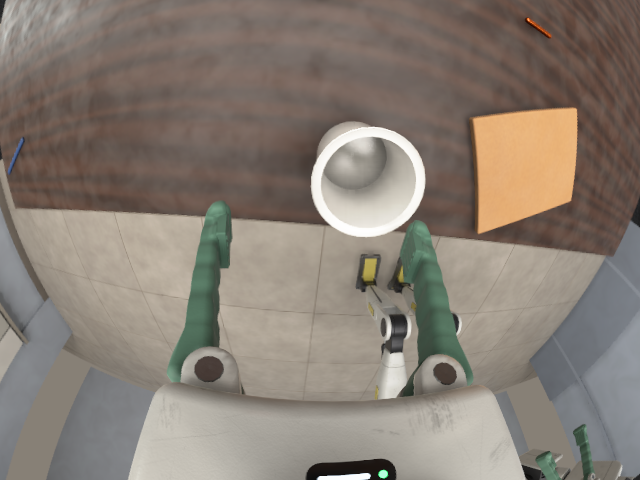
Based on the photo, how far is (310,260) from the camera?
1.250 metres

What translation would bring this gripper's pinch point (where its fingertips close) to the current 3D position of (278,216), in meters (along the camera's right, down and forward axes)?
(-0.050, -0.021, 0.120)

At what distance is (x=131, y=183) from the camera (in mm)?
264

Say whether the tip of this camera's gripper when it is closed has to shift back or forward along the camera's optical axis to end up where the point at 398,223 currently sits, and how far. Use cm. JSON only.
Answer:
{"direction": "forward", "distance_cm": 2.0}

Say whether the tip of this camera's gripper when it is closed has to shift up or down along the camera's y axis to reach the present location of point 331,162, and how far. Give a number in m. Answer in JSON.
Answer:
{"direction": "up", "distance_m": 0.076}

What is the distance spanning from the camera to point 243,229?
115.0cm

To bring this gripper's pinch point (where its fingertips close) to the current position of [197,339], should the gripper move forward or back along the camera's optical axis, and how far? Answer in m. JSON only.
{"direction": "back", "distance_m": 0.103}

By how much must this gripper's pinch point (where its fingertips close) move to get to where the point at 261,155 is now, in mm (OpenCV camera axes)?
(-64, -85, 80)

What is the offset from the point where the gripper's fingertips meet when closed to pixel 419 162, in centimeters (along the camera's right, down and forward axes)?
(7.4, -5.0, -0.8)

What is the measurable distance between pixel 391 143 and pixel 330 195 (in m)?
0.074

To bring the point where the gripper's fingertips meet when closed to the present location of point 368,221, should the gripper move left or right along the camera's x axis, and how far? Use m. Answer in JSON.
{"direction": "right", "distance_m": 0.042}

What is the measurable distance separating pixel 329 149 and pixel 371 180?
0.386 feet

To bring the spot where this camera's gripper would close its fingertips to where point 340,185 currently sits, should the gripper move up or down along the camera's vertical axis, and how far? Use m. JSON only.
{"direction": "up", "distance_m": 0.053}

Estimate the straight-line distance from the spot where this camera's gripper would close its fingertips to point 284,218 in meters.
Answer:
0.130

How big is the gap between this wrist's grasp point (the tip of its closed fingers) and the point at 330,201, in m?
0.047

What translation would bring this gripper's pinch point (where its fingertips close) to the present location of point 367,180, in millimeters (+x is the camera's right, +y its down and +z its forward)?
(53, -59, 94)

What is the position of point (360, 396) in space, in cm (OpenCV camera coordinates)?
(41.7, 161.0, 219.3)

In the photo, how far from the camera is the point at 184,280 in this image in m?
1.325

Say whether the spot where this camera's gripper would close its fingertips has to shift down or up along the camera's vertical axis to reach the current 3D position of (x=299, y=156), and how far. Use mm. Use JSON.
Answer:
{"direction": "up", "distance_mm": 83}

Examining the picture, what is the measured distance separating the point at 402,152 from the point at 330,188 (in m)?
0.087
